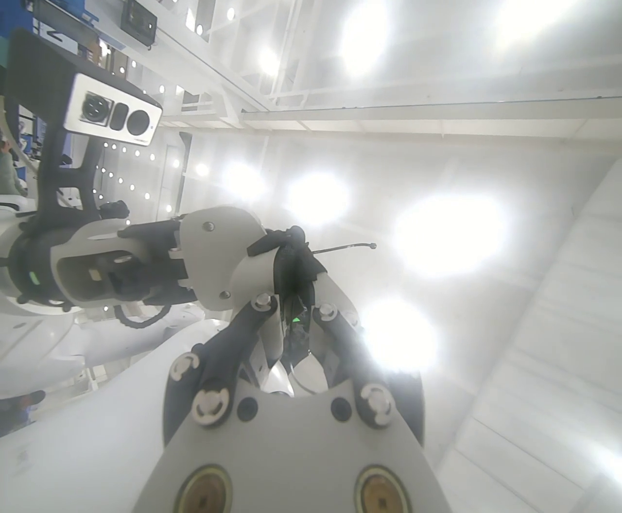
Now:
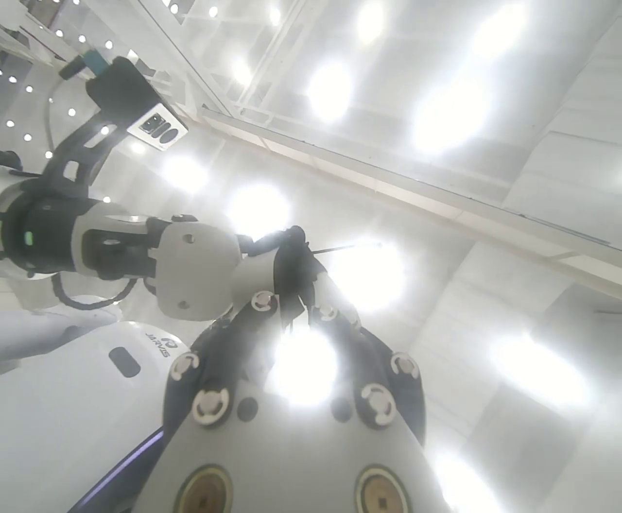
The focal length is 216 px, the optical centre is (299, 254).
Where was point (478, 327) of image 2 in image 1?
out of view
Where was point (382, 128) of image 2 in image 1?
[439, 53]
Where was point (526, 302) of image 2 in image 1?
out of view
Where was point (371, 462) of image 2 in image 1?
on the gripper
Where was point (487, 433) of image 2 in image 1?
out of view
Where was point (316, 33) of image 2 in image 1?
out of view
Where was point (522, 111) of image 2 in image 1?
out of view
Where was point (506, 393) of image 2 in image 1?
out of view
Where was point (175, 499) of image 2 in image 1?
on the gripper
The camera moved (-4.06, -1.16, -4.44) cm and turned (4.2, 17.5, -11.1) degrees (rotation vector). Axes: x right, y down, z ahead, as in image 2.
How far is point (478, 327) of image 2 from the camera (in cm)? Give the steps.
Same point in image 1: out of view, so can't triangulate
Depth ≈ 203.3 cm
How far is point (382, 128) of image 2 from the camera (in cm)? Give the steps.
Same point in image 1: (439, 53)
Lens distortion: small
Without the rotation = (439, 53) rotated by (-4.2, -17.5, 11.1) degrees = (381, 125)
Parallax in y = 125 − 128 = -3 px, too small to triangulate
Depth ≈ 271.4 cm
